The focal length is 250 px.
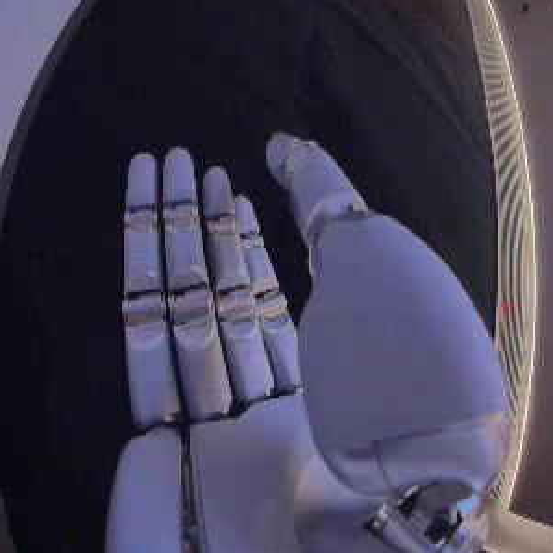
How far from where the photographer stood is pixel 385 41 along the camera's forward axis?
30.23 inches

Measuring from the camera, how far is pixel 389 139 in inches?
30.09

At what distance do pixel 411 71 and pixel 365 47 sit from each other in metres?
0.277

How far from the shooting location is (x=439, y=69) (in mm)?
908

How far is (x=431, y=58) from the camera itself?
0.890 meters

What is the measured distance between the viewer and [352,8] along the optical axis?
0.707 m

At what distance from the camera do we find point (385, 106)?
0.761 meters

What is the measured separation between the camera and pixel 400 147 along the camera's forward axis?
2.574 ft

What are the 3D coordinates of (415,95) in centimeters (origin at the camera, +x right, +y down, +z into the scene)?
(57.7, -61.9, 82.7)

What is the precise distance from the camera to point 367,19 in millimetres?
734

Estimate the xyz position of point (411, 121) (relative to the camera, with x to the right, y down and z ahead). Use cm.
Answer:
(53.2, -49.9, 81.2)

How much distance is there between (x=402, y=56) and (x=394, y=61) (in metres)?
0.077

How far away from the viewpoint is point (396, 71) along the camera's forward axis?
78.8cm

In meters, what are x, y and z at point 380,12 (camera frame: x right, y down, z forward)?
(0.417, -0.922, 0.761)
